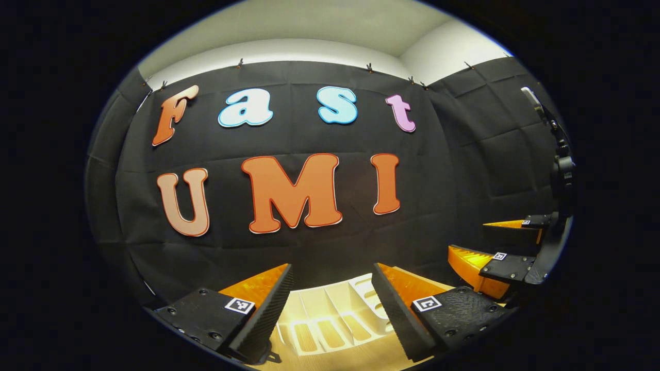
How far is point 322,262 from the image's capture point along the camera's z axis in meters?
0.683

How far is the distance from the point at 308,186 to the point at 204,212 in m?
0.452

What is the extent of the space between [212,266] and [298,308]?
1.480ft

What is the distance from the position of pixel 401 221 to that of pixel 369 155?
1.410 feet

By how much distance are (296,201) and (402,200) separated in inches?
21.57

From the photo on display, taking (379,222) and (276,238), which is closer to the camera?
(276,238)

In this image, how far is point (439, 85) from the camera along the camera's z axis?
79.2 cm

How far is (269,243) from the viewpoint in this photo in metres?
0.611

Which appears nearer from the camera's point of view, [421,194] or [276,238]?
[276,238]

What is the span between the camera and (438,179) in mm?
889

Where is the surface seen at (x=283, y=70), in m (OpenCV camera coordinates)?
(-0.220, -0.692, 0.601)

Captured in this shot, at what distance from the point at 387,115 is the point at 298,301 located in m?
1.037

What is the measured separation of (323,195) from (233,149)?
0.426 m

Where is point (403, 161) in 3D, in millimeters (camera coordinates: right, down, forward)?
(410, -176, 801)

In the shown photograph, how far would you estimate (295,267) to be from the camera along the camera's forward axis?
25.49 inches

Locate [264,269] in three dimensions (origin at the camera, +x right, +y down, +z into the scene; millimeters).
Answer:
(-274, 396, 610)

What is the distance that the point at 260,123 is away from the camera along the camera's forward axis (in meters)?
0.593

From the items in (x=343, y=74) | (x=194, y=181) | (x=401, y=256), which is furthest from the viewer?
(x=401, y=256)

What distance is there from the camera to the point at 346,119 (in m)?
0.699

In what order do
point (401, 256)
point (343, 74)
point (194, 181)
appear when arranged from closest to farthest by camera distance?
1. point (194, 181)
2. point (343, 74)
3. point (401, 256)

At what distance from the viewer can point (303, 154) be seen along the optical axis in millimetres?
644

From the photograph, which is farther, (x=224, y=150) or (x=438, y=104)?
(x=438, y=104)

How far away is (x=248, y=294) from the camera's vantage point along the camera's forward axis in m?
0.084
